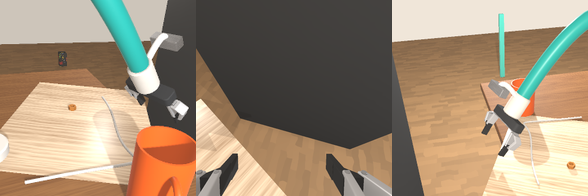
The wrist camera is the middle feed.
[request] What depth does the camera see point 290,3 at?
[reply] Somewhere near 11.5 in.
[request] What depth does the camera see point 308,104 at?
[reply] Somewhere near 24.9 in.
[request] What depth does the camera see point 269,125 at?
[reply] Somewhere near 40.5 in.
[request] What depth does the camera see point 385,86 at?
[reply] Somewhere near 17.3 in.
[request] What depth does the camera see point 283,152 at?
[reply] Somewhere near 38.1 in.
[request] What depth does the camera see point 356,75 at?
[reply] Somewhere near 16.7 in.
